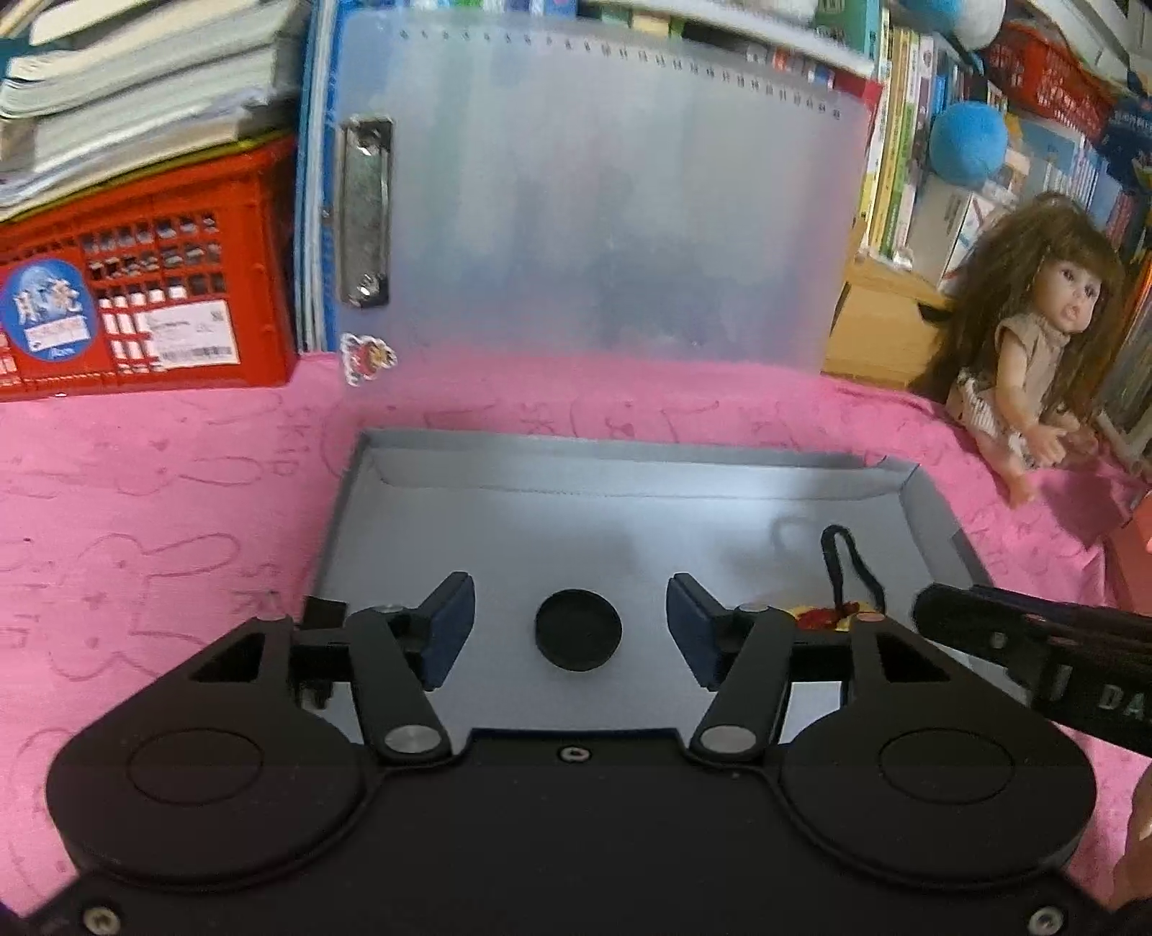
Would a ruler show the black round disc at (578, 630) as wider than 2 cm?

Yes.

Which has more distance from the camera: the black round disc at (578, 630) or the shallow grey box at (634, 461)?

shallow grey box

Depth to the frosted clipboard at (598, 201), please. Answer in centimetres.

27.9

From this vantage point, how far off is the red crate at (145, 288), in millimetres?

230

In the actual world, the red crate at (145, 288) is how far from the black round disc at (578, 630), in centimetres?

30.5

